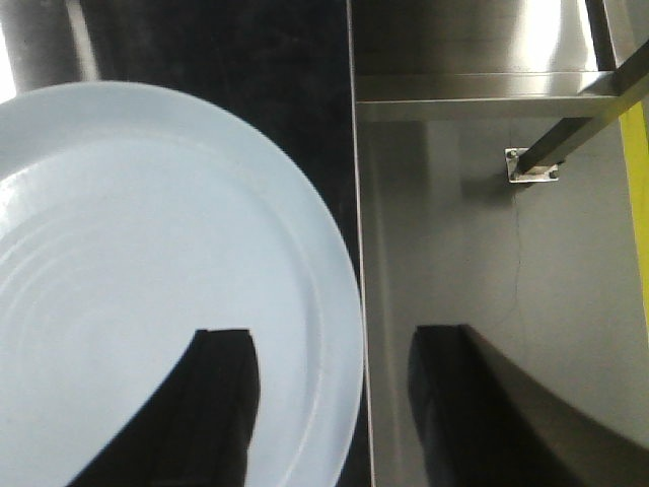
Please compare pixel x=44, y=97 and pixel x=503, y=90 and say which is nearer to the camera.
pixel x=44, y=97
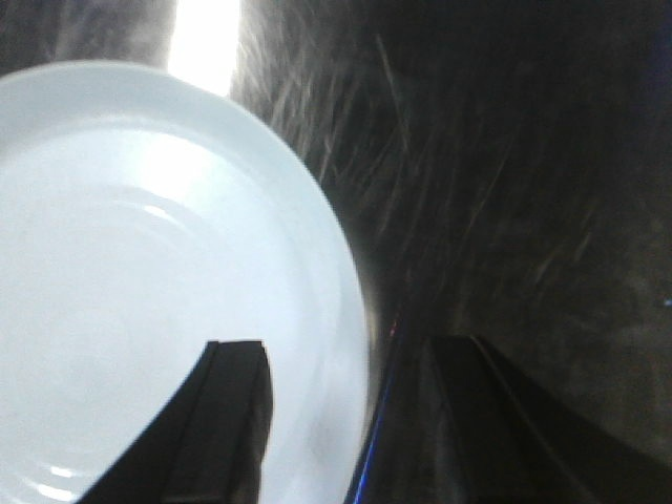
Please compare pixel x=632, y=347 and pixel x=293, y=113 and say which is nearer to the camera.
pixel x=632, y=347
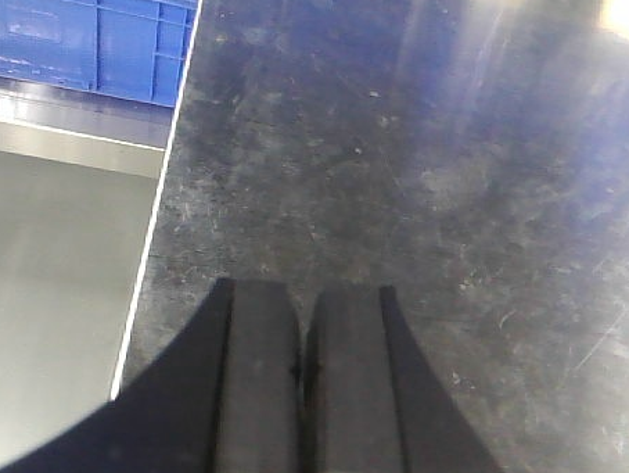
Please compare pixel x=622, y=372 and pixel x=114, y=107 and say which is nearer to the camera.
pixel x=622, y=372
